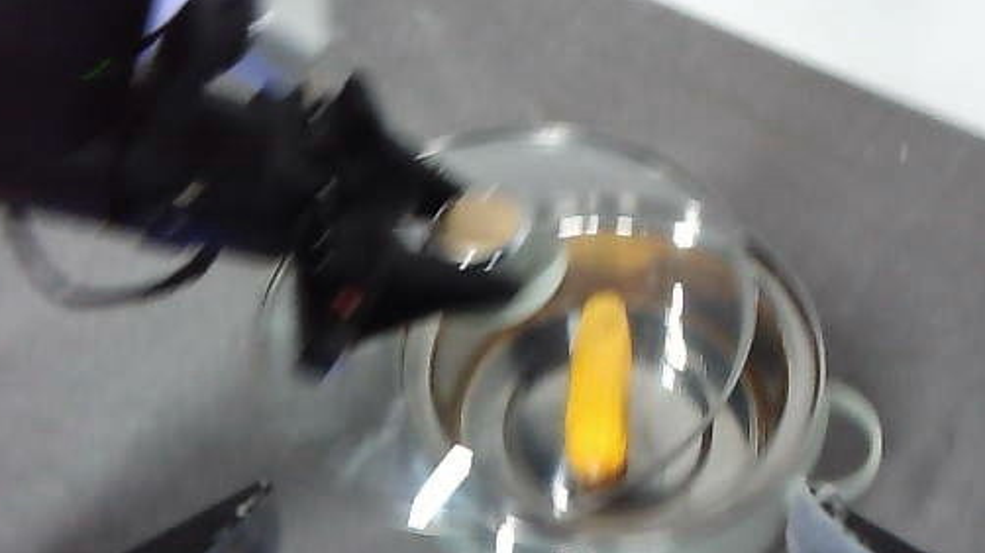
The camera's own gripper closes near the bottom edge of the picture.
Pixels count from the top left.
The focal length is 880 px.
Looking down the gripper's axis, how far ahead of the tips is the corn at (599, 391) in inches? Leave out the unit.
14.9

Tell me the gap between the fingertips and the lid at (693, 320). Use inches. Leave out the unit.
17.5

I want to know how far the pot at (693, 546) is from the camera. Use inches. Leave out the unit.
16.9

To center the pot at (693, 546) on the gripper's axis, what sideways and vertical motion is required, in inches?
right 2.7, down 7.0

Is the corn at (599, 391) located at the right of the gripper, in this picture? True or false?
True

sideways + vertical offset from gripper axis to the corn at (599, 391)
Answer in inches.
right 1.2, down 5.9

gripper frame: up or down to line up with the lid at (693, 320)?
down

